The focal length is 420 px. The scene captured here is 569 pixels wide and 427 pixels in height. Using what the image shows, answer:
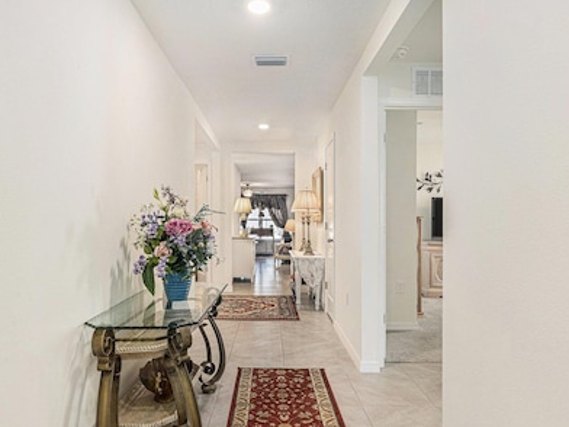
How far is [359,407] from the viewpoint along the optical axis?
8.97 ft

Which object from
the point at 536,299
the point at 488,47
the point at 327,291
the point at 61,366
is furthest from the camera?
the point at 327,291

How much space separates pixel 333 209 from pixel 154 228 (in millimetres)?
2911

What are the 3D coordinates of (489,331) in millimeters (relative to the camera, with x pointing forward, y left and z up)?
(1398, -677, -393)

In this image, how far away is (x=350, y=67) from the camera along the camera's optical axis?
3.66 metres

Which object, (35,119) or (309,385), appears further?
(309,385)

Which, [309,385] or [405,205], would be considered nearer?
[309,385]

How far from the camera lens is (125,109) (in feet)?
8.08

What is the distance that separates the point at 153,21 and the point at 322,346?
3.15 metres

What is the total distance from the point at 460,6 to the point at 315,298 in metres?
4.71

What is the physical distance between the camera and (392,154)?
15.5ft

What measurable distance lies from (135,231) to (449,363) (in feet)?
6.18

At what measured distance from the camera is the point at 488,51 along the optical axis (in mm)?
1427

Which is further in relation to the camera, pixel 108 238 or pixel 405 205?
pixel 405 205

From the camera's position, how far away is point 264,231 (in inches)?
603

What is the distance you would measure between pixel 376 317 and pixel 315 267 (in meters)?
2.38

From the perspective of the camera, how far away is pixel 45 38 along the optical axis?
1.58 metres

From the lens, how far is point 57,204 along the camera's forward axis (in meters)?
1.67

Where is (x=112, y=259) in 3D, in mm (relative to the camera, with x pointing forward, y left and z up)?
(2272, 949, -254)

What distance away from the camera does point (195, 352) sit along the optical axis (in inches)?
151

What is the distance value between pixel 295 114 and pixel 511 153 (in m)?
4.09

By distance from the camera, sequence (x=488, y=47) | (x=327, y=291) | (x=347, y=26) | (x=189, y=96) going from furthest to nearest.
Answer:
1. (x=327, y=291)
2. (x=189, y=96)
3. (x=347, y=26)
4. (x=488, y=47)

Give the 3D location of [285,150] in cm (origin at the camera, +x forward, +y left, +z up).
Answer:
(717, 0, 107)
